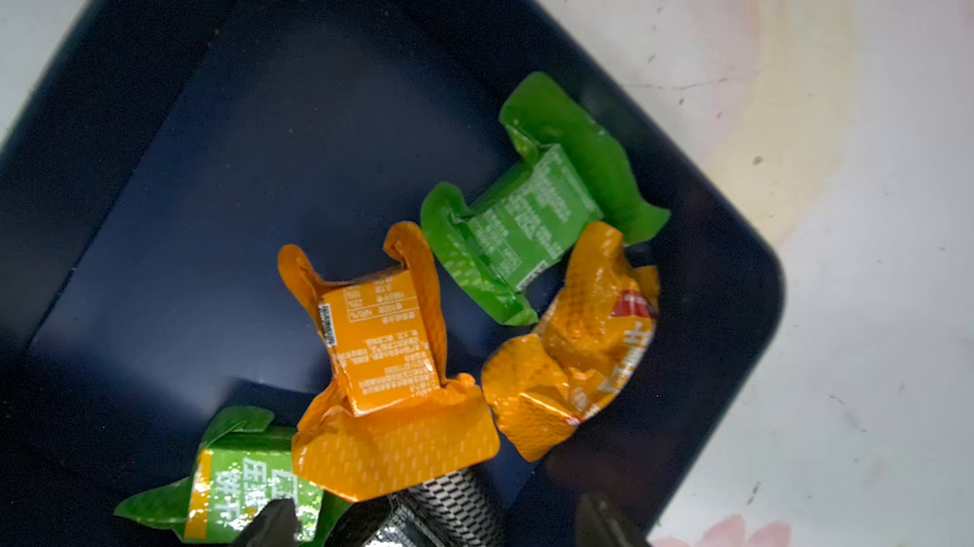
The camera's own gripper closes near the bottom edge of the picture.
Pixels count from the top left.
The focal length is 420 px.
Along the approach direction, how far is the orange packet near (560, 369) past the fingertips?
62 millimetres

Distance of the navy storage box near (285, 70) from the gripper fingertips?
133 millimetres

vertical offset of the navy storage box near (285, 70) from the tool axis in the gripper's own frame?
84 millimetres up

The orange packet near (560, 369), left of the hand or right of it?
right

